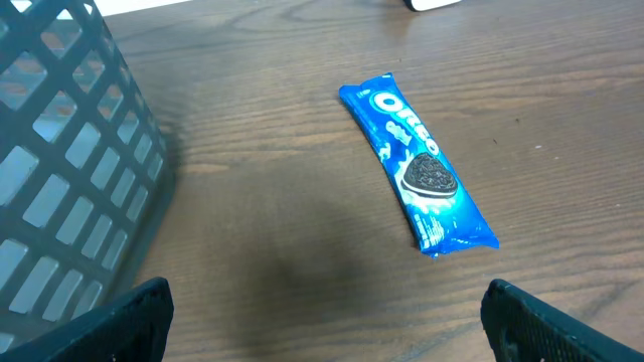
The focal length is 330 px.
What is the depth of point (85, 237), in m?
0.19
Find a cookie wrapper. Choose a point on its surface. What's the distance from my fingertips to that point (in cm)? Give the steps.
Where the fingertips would meet: pixel (321, 297), depth ≈ 9.5 cm
Cookie wrapper: pixel (450, 227), depth ≈ 24.2 cm
Forward = object depth − fingertip depth = 24.2 − 9.5 = 14.7 cm
Right of the fingertips ≈ 9.4 cm
Down from the fingertips ≈ 0.0 cm
Distance = √(forward² + right² + down²) = √(14.7² + 9.4² + 0.0²) = 17.4 cm
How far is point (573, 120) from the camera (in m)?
0.32
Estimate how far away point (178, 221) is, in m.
0.29
